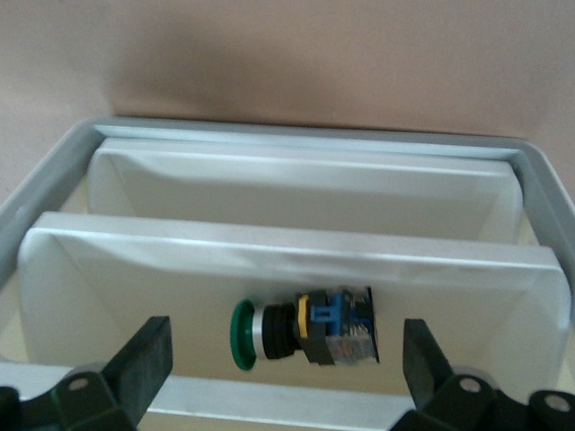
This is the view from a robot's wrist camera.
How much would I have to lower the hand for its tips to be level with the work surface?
~13.1 cm
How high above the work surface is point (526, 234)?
~5.6 cm
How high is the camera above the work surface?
~20.0 cm
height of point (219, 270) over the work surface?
~9.3 cm
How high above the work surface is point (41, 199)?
~7.7 cm
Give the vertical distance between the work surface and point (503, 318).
~9.5 cm
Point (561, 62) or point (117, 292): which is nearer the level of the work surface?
point (561, 62)
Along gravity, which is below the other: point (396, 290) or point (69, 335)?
point (396, 290)
